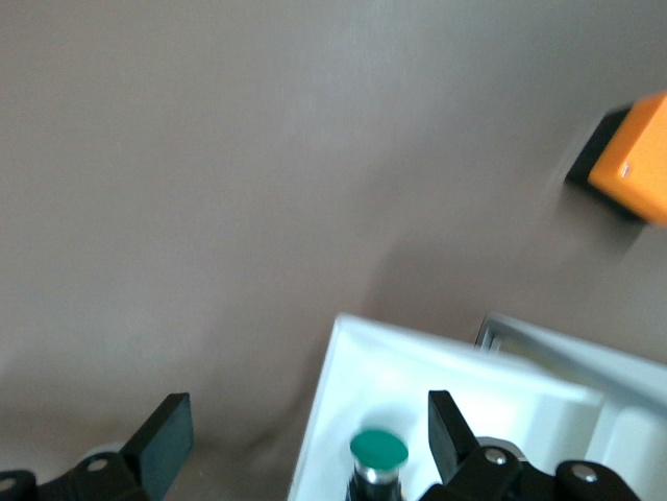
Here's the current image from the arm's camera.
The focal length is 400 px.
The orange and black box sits 295 millimeters from the camera.
